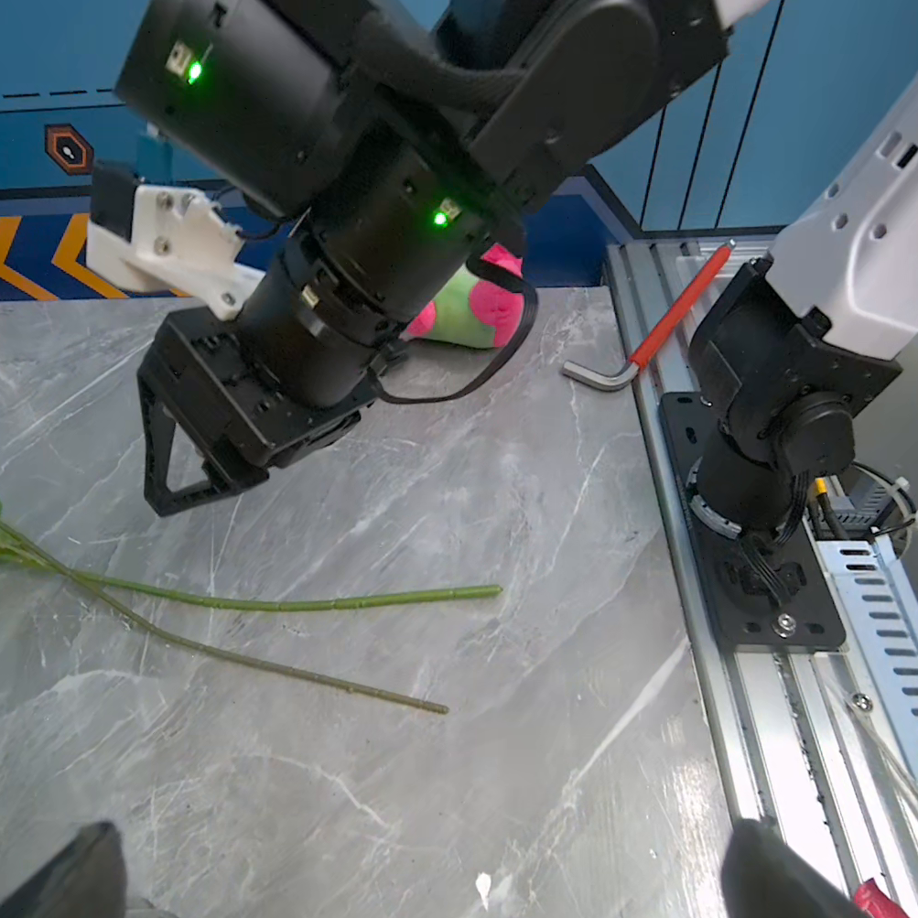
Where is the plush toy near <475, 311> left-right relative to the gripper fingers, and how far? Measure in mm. 45mm right
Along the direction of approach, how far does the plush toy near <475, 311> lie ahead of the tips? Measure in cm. Roughly 42.9cm
